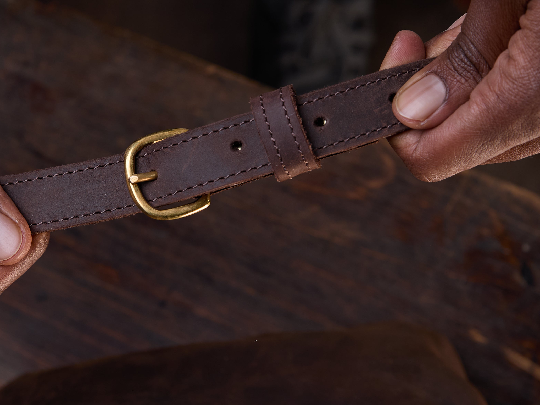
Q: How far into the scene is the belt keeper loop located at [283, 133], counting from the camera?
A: 375 millimeters
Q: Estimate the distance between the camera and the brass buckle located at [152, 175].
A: 385 millimeters
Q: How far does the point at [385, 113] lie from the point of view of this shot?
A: 378 millimeters
